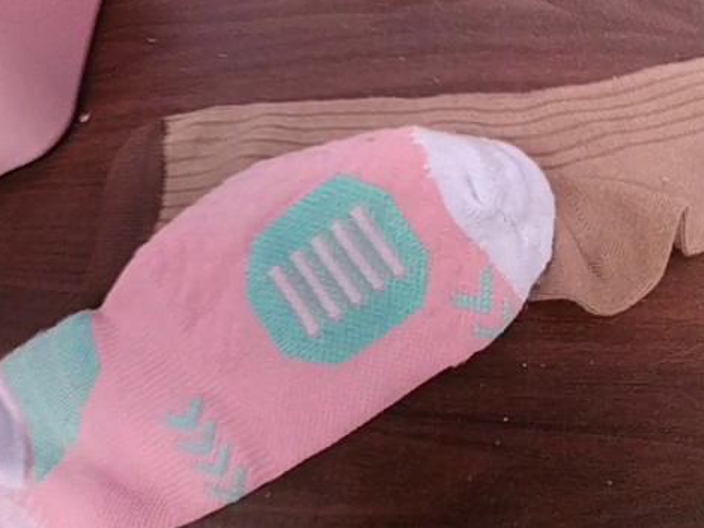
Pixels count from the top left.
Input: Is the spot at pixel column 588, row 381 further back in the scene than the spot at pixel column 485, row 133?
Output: no
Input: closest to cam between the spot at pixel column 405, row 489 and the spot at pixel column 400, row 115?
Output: the spot at pixel column 405, row 489
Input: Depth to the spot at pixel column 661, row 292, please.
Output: 5.6 inches
